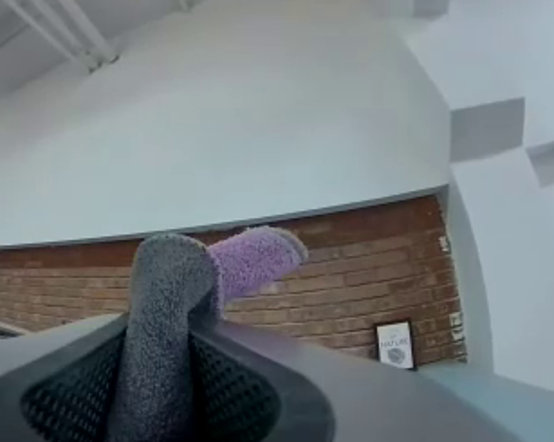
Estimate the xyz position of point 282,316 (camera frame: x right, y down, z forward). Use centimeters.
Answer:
(3.7, 40.5, 120.3)

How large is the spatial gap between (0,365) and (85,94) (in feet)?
6.940

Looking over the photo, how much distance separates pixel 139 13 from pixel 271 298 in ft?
7.060

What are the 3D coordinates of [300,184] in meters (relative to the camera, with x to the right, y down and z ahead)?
(0.102, -0.151, 1.209)

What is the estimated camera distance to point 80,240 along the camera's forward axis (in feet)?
3.945

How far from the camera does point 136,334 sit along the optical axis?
0.079 meters

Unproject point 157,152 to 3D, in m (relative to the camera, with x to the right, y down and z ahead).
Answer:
(-0.602, -0.359, 1.295)

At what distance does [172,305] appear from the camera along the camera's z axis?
0.090m

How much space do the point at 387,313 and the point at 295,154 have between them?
769 mm

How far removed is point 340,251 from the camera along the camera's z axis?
126.5 centimetres

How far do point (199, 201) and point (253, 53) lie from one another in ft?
3.060

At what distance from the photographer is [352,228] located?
4.226ft

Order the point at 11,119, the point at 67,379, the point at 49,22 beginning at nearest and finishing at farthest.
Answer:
the point at 67,379
the point at 49,22
the point at 11,119

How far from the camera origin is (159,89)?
1417 millimetres

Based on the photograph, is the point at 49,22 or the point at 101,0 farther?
the point at 101,0

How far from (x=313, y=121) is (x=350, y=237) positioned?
54.2 centimetres

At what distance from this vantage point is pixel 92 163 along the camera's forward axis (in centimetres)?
130.7

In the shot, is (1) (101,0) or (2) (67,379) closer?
(2) (67,379)

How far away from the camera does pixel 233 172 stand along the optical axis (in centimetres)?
124.1

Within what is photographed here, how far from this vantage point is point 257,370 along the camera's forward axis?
76 mm

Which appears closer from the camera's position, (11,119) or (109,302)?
(109,302)

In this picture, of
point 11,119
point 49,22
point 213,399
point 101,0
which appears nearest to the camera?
point 213,399

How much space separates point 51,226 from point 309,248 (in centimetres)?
142.2
